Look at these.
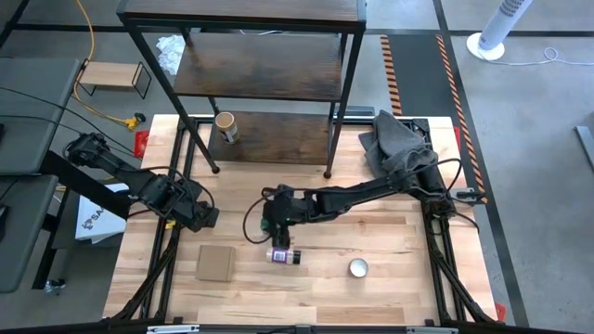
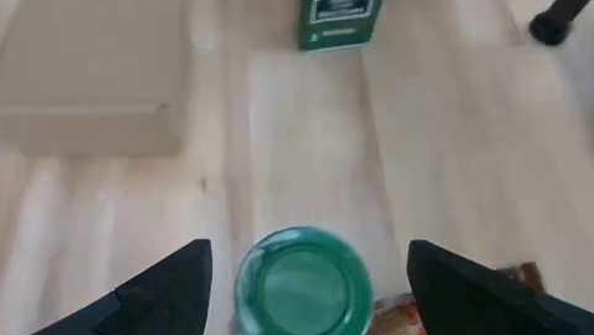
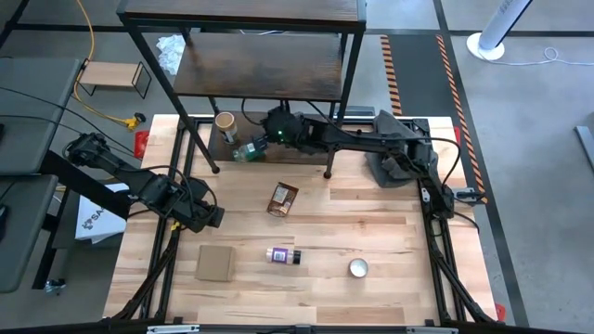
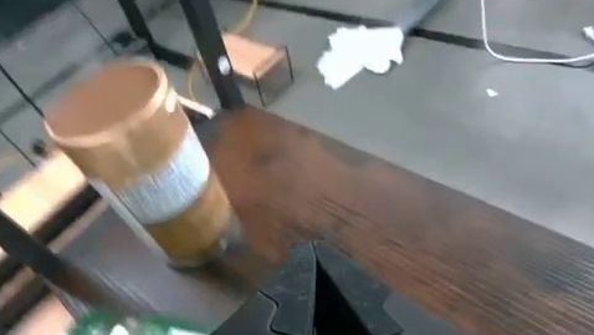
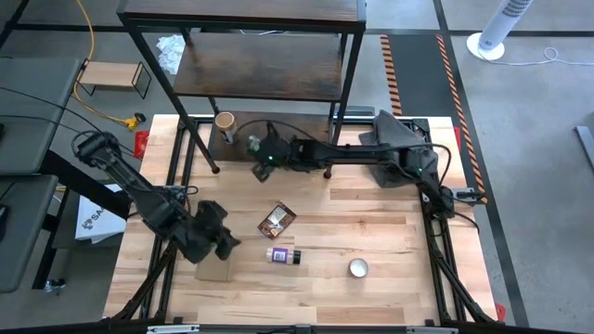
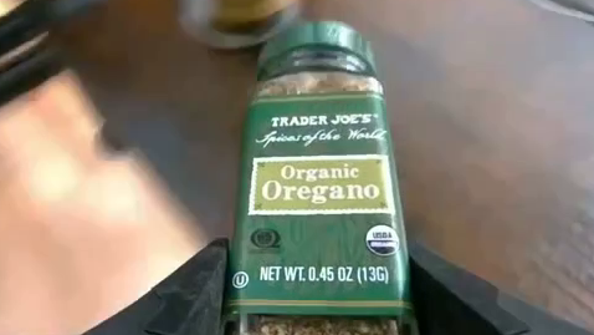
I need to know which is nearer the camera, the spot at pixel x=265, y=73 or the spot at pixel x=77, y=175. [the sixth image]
When the spot at pixel x=265, y=73 and the spot at pixel x=77, y=175 are compared by distance to the camera, the closer is the spot at pixel x=265, y=73.
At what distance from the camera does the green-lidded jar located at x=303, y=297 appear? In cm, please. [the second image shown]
The green-lidded jar located at x=303, y=297 appears at a camera distance of 12.3 cm.
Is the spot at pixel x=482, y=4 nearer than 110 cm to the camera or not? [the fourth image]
No.
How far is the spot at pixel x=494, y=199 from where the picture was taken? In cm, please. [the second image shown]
By my estimate, the spot at pixel x=494, y=199 is 26.7 cm from the camera.
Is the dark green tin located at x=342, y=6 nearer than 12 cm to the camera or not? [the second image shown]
No.
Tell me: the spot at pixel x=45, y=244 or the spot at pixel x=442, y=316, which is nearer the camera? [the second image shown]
Measured from the camera, the closer of the spot at pixel x=45, y=244 and the spot at pixel x=442, y=316 is the spot at pixel x=442, y=316.
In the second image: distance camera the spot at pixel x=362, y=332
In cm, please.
The camera depth at the spot at pixel x=362, y=332 is 12.1 cm.
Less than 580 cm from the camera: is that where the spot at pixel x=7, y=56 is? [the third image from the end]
Yes.
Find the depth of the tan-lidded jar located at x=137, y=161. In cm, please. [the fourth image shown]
By my estimate, the tan-lidded jar located at x=137, y=161 is 17.3 cm from the camera.
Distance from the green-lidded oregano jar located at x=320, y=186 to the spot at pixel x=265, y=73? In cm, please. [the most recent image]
The segment joining the spot at pixel x=265, y=73 and the green-lidded oregano jar located at x=320, y=186 has a length of 4.8 cm.
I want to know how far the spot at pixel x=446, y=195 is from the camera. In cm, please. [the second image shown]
The spot at pixel x=446, y=195 sits 26.6 cm from the camera.
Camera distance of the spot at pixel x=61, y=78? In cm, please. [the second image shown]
The spot at pixel x=61, y=78 is at a depth of 22.8 cm.
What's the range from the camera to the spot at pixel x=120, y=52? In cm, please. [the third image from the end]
The distance from the camera to the spot at pixel x=120, y=52 is 231.4 cm.
